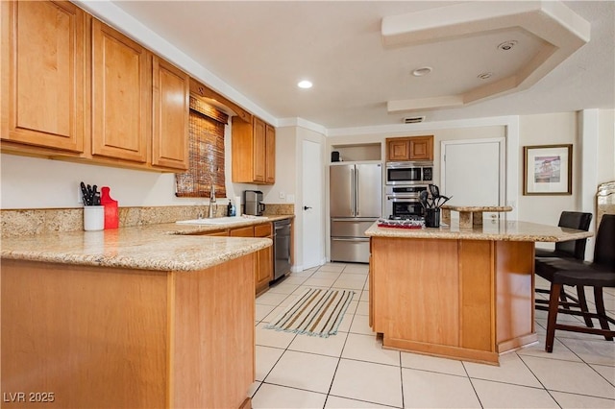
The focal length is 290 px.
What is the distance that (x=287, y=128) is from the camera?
4484mm

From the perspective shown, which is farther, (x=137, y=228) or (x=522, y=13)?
(x=137, y=228)

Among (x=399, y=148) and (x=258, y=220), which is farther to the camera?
(x=399, y=148)

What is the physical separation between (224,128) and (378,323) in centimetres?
296

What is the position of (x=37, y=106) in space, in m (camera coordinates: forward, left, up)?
(1.46, 1.38, 0.50)

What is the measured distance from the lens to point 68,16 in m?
1.63

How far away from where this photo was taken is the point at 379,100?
365cm

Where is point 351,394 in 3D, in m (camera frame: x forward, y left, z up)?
(1.62, -0.25, -1.07)

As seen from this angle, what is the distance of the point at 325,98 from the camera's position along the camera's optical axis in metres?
3.58

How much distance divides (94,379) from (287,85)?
2966mm

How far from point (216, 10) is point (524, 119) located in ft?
14.9

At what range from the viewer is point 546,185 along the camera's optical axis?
13.9ft

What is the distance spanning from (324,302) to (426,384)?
1465 mm

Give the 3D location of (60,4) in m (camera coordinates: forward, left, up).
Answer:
(1.58, 1.37, 1.11)

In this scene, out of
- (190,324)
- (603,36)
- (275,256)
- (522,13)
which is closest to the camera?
(190,324)

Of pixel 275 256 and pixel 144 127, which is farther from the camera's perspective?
pixel 275 256

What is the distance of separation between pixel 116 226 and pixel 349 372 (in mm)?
1923

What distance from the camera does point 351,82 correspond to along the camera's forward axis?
308 centimetres

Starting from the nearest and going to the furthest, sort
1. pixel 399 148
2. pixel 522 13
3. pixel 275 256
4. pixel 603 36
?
1. pixel 522 13
2. pixel 603 36
3. pixel 275 256
4. pixel 399 148

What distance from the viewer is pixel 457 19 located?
1885 mm

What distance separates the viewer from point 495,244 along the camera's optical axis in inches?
75.2

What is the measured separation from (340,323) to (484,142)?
12.1 ft

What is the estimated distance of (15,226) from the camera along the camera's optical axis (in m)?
1.60
